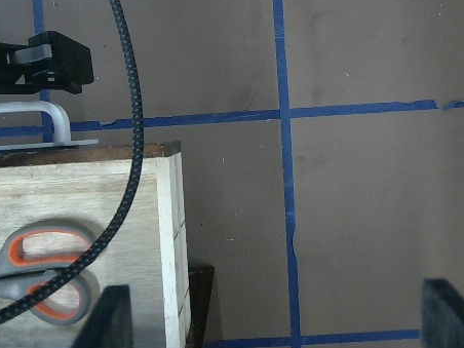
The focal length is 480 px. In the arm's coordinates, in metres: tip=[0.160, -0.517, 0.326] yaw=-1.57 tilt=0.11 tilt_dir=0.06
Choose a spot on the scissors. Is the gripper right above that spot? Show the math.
Scissors: pixel (10, 275)
Going straight down, the gripper lands at: (254, 174)
Gap right in the picture ~ -0.197 m
Gap up in the picture ~ -0.063 m
Picture right, in the arm's axes = (cos(yaw), sin(yaw)) = (cos(-1.57), sin(-1.57)) = (0.001, -1.000)
Picture up, in the arm's axes = (-sin(yaw), cos(yaw)) = (1.000, 0.001)
Move = gap right * picture right + gap up * picture up = -0.197 * (0.001, -1.000) + (-0.063) * (1.000, 0.001) = (-0.063, 0.197) m
Target = tip + move = (0.160, -0.517) + (-0.063, 0.197) = (0.097, -0.320) m
Distance to move = sqrt((-0.063)**2 + 0.197**2) = 0.207 m
Lined up (within 0.02 m)? 0.207 >= 0.02, so no
